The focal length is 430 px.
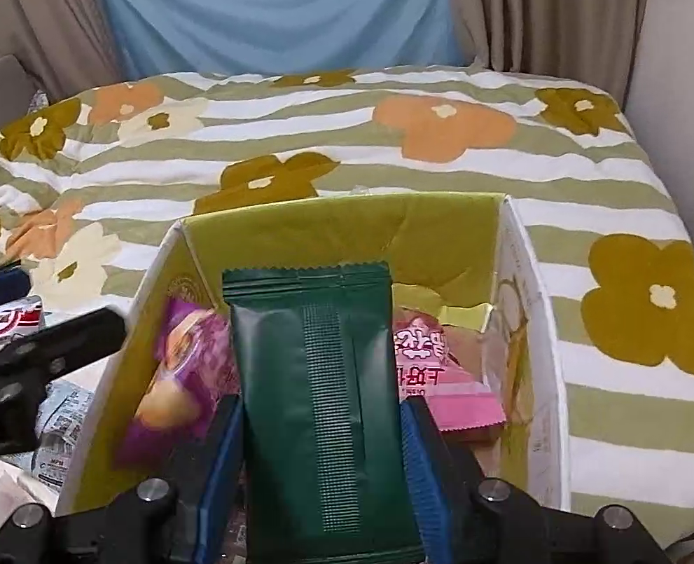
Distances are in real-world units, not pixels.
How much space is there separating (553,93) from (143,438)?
1150mm

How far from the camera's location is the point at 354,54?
1.335m

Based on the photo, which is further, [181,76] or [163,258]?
[181,76]

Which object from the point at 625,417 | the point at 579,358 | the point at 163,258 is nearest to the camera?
the point at 163,258

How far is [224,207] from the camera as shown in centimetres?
80.2

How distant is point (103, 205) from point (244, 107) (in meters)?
0.436

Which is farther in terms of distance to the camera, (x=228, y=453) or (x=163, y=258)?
(x=163, y=258)

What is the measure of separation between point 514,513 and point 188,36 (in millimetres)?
1701

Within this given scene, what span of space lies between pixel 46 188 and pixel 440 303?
3.880ft

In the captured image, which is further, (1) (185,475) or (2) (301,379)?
(2) (301,379)

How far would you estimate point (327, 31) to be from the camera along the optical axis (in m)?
1.286

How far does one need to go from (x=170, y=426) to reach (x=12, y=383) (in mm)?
141

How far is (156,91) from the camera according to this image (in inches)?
45.98

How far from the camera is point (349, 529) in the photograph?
9.9cm

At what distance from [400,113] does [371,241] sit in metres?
0.644

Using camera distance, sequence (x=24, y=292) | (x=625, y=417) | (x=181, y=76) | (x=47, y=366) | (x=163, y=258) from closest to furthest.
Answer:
(x=47, y=366), (x=24, y=292), (x=163, y=258), (x=625, y=417), (x=181, y=76)

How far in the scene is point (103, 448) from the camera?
21.2cm

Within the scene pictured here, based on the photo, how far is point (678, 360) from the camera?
0.468 m

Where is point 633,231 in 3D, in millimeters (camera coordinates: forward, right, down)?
(617, 494, -91)

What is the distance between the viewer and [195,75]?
4.122ft

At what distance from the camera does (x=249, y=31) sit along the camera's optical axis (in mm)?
1311

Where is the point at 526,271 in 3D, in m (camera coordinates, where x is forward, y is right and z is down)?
(0.239, 0.107, -0.007)

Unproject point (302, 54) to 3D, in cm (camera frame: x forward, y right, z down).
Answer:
(136.2, -14.7, -80.3)
